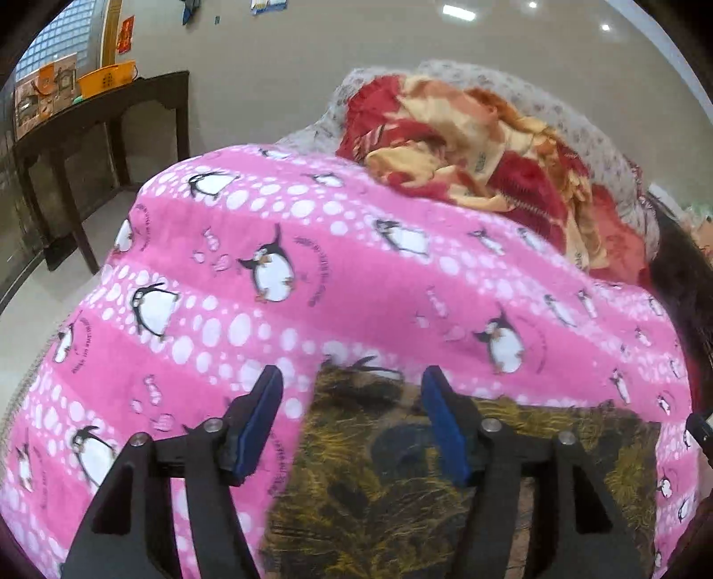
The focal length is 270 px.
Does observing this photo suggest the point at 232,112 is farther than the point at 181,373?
Yes

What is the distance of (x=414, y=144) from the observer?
1.300 feet

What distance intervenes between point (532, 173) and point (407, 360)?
1.945ft

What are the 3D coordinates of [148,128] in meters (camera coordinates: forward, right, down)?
(1.043, -1.216, -1.010)

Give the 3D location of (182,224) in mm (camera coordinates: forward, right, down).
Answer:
(207, -153, -66)

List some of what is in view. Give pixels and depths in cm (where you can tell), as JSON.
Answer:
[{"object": "dark wooden table", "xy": [95, 108]}, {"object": "pink penguin blanket", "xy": [311, 276], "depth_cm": 19.5}]

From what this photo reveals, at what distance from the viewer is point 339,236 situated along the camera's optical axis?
20.5cm

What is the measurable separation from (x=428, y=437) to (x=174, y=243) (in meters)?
0.259

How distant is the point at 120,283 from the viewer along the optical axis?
19.0 centimetres

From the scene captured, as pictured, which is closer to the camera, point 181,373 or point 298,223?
point 181,373

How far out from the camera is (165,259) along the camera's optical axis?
0.673 feet

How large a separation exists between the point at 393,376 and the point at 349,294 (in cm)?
6.5

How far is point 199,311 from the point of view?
0.631 ft

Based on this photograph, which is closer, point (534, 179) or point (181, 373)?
point (181, 373)

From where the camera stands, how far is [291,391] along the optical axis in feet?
0.591

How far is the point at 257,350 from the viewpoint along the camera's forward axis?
7.32 inches

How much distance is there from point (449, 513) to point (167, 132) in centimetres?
180.3

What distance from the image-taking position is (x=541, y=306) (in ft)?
0.724
